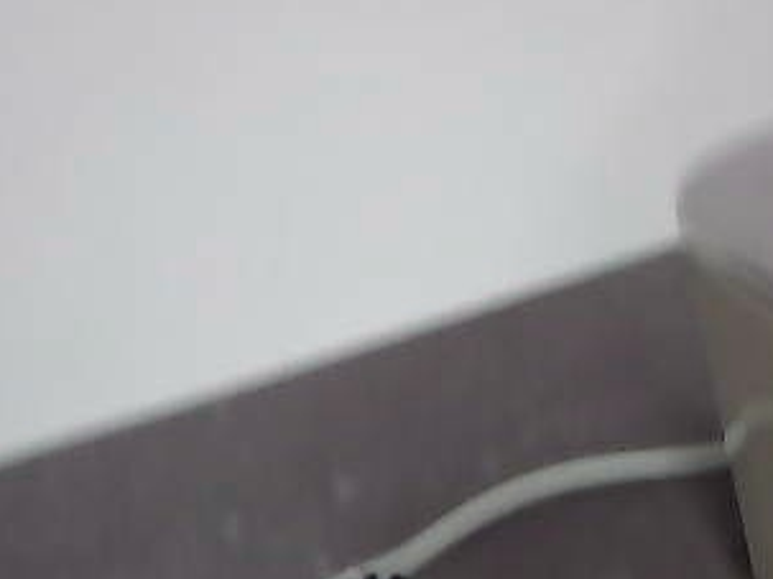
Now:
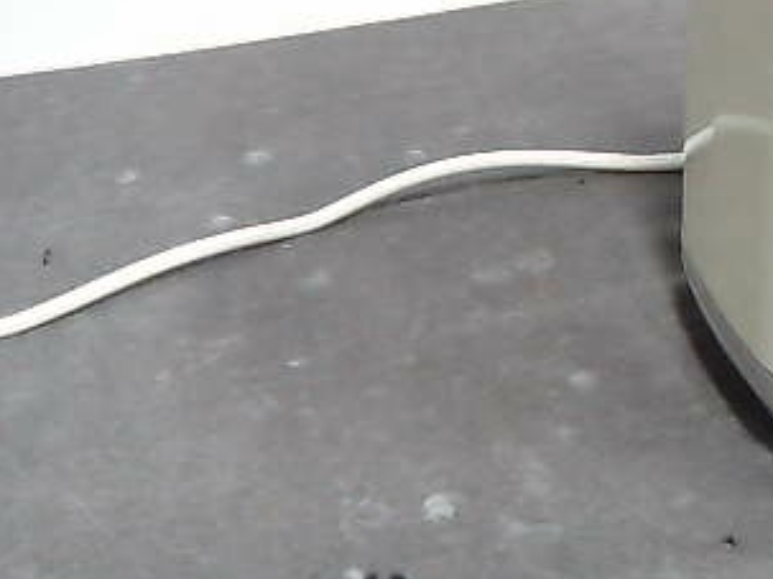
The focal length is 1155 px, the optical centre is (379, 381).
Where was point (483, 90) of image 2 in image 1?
[539, 388]
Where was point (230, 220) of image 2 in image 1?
[331, 563]
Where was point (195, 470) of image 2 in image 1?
out of view
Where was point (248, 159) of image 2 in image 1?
[337, 491]
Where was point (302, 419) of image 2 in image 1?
out of view
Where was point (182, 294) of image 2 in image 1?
out of view
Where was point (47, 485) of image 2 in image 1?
out of view
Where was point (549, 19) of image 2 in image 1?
[586, 299]
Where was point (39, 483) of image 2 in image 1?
out of view
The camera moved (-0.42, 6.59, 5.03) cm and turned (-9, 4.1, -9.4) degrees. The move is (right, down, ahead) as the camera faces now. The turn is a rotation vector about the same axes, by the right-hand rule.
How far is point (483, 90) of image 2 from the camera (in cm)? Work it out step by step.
In image 1: (539, 388)
Lens distortion: small
With the camera's turn undone = (539, 388) rotated by (9, -4.1, 9.4) degrees = (468, 226)
Shift in y = 226 − 90 = 136 px
Pixels from centre = 226 − 381 = -155 px
Depth = (focal length × move down − pixels from centre × move ahead) / shift = (1155 × 6.59 − (-155) × 5.03) / 136 = (7611.45 − (-779.65)) / 136 = 8391.1 / 136 = 61.7 cm
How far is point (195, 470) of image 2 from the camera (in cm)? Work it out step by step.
In image 1: out of view, so can't triangulate
Depth ≈ 36.7 cm
